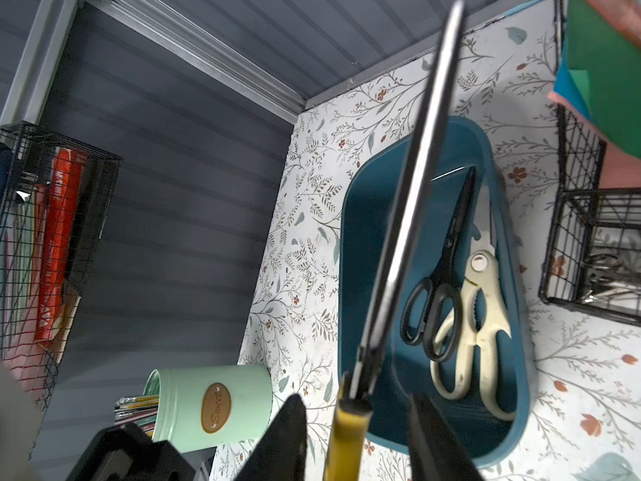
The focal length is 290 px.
Operator: Robot, is the mint-green pencil cup under 30cm from your finger tips? Format: JSON
Robot: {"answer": false}
Operator: How far is the large black-handled scissors beyond where the jaws currently end, along the gripper axis (cm)? Format: JSON
Robot: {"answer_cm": 17.3}
Operator: From the tips of the fingers, how far forward along the approach axis is the blade at pixel (483, 225) (cm)? Format: JSON
Robot: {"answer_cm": 17.7}
Operator: Side offset from my fingertips to the blade at pixel (483, 225) (cm)? Format: JSON Count right as positive.
Robot: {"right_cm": 10.8}
Operator: Tell me the sideways distance I'd have to cover to line up with the large black-handled scissors. Measure in cm. Format: JSON Count right as positive.
Robot: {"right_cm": 7.3}
